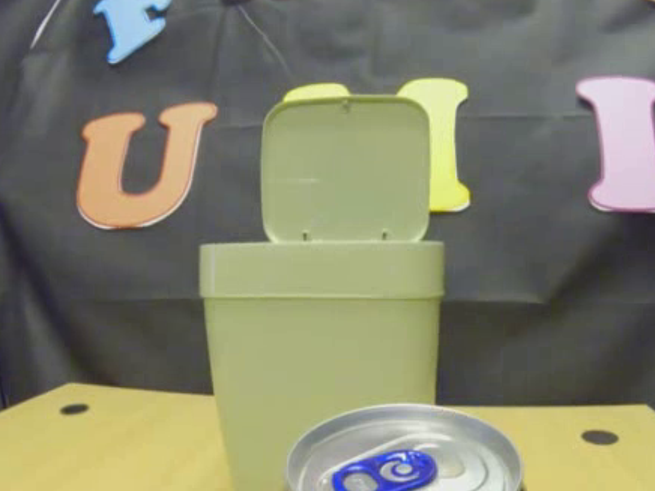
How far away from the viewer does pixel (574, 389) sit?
The depth of pixel (574, 389) is 71.2 centimetres.
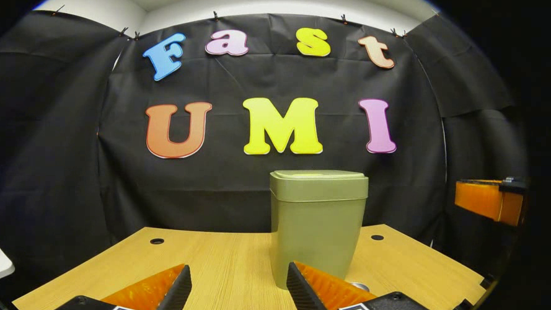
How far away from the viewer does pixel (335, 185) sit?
The depth of pixel (335, 185) is 33.6 centimetres.
